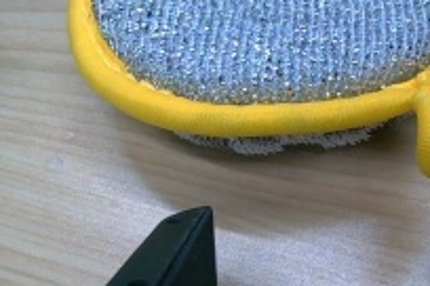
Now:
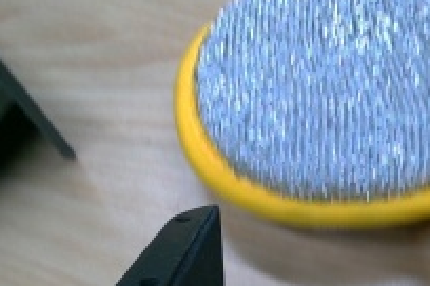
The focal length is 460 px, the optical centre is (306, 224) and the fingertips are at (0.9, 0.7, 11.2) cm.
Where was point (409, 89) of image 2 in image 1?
out of view
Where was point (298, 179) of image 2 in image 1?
[210, 77]
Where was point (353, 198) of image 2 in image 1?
[280, 98]
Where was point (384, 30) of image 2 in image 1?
out of view
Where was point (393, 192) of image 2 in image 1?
[332, 91]
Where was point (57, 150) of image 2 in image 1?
out of view
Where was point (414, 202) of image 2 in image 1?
[359, 101]
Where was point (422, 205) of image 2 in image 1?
[370, 103]
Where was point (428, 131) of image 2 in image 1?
[377, 23]
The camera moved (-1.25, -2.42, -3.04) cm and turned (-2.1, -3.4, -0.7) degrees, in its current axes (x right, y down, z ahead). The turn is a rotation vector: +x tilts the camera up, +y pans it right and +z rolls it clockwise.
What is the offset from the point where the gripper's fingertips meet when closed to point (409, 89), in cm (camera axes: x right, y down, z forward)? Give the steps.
Same point in image 1: out of view, so can't triangulate
Depth by eye ≈ 14.4 cm
Right of the camera = (x - centre x) × depth / focal length = (409 - 306) × 14.4 / 460 = 3.2 cm
Down from the camera = (y - centre y) × depth / focal length = (89 - 224) × 14.4 / 460 = -4.2 cm
Offset = (right, down, depth) - fingertips = (3.2, -4.2, 14.4) - (0.9, 0.7, 11.2) = (2.3, -4.9, 3.2) cm
Between the fingers? no
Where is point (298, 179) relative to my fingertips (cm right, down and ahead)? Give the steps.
Same point in image 1: (210, 77)
Lens distortion: small
Corrected for the turn = (210, 77) rotated by (2.1, 3.4, 0.7) degrees = (239, 59)
Disparity in y = 59 - 179 = -120 px
Pixels from centre = 59 - 224 = -165 px
Depth = (focal length × move down - pixels from centre × move ahead) / disparity = (460 × (-2.42) - (-165) × (-3.04)) / (-120) = (-1113.2 - 501.6) / (-120) = -1614.8 / (-120) = 13.5 cm
Right of the camera = (x - centre x) × depth / focal length = (298 - 306) × 13.5 / 460 = -0.2 cm
Down from the camera = (y - centre y) × depth / focal length = (179 - 224) × 13.5 / 460 = -1.3 cm
Offset = (right, down, depth) - fingertips = (-0.2, -1.3, 13.5) - (0.9, 0.7, 11.2) = (-1.1, -2.0, 2.3) cm
Between the fingers? no
